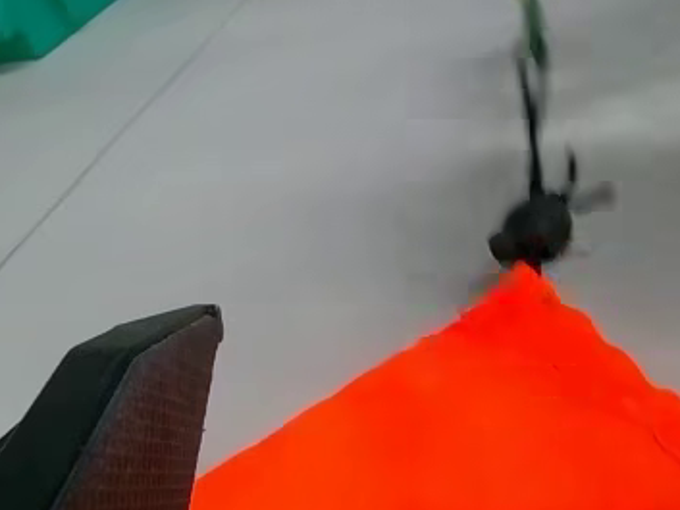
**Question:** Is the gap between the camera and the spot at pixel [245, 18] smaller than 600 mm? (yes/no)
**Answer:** yes

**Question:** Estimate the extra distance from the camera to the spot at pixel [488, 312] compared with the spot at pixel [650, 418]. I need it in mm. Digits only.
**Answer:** 34

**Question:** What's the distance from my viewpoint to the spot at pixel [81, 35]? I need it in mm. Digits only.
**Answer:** 480

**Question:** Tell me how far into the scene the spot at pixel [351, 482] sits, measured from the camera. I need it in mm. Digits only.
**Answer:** 155

